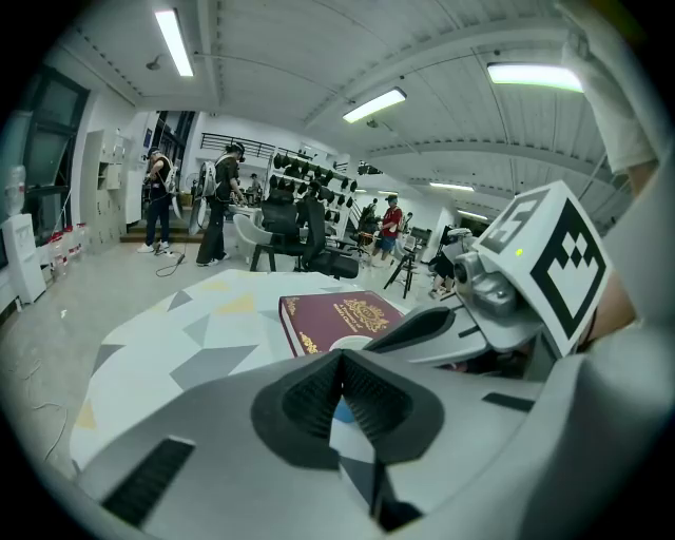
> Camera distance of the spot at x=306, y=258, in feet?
4.9 feet
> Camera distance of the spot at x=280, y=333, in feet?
0.8 feet
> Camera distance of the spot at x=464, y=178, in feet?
10.0 feet
